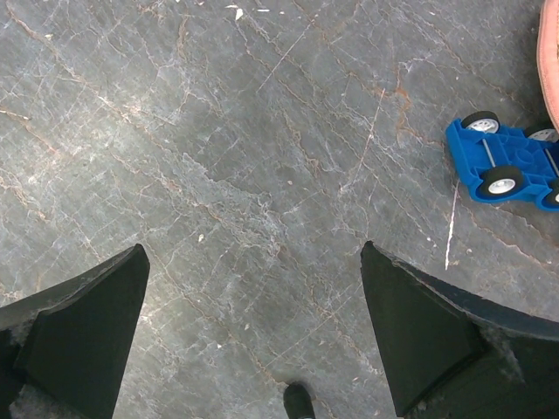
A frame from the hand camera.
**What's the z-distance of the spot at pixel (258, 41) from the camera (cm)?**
26.3 cm

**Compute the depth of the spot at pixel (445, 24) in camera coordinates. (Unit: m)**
0.284 m

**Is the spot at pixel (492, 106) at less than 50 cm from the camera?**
Yes

